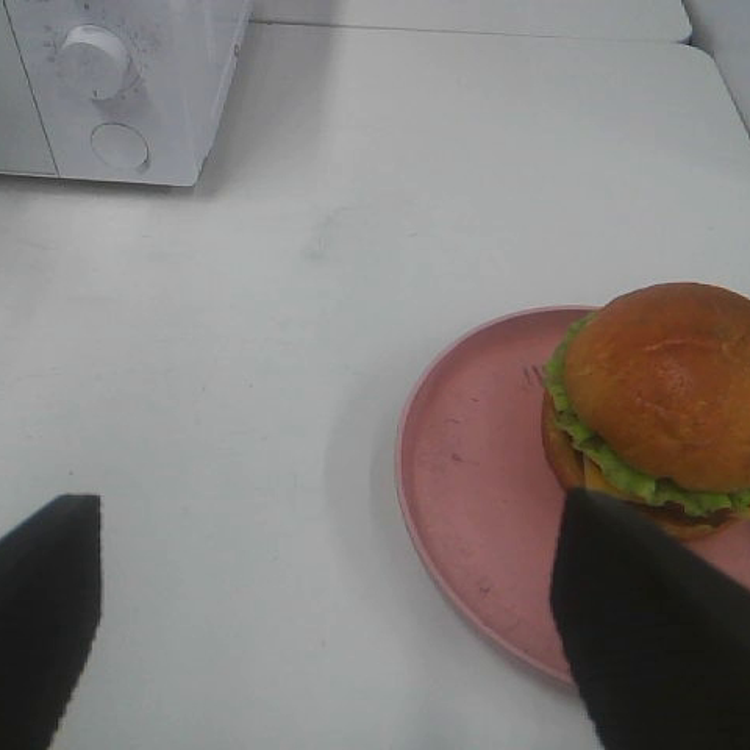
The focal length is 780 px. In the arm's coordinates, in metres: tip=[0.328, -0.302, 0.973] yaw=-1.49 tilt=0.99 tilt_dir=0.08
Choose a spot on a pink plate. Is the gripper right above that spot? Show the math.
Pink plate: at (471, 469)
Where the gripper would land: below the picture
Gap right in the picture ≈ 0.079 m
Gap up in the picture ≈ 0.132 m
Picture right, in the arm's axes = (cos(yaw), sin(yaw)) = (cos(-1.49), sin(-1.49)) = (0.081, -0.997)
Picture up, in the arm's axes = (-sin(yaw), cos(yaw)) = (0.997, 0.081)
Move = gap right * picture right + gap up * picture up = 0.079 * (0.081, -0.997) + 0.132 * (0.997, 0.081) = (0.138, -0.068) m
New position = tip + move = (0.328, -0.302) + (0.138, -0.068) = (0.466, -0.370) m
Distance to move = sqrt(0.138^2 + (-0.068)^2) = 0.154 m
Lined up (within 0.02 m)? 0.154 >= 0.02, so no
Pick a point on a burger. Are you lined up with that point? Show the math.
Burger: at (682, 391)
Where the gripper would land: below the picture
Gap right in the picture ≈ 0.139 m
Gap up in the picture ≈ 0.115 m
Picture right, in the arm's axes = (cos(yaw), sin(yaw)) = (cos(-1.49), sin(-1.49)) = (0.081, -0.997)
Picture up, in the arm's axes = (-sin(yaw), cos(yaw)) = (0.997, 0.081)
Move = gap right * picture right + gap up * picture up = 0.139 * (0.081, -0.997) + 0.115 * (0.997, 0.081) = (0.126, -0.129) m
New position = tip + move = (0.328, -0.302) + (0.126, -0.129) = (0.454, -0.431) m
Distance to move = sqrt(0.126^2 + (-0.129)^2) = 0.180 m
Lined up (within 0.02 m)? 0.180 >= 0.02, so no
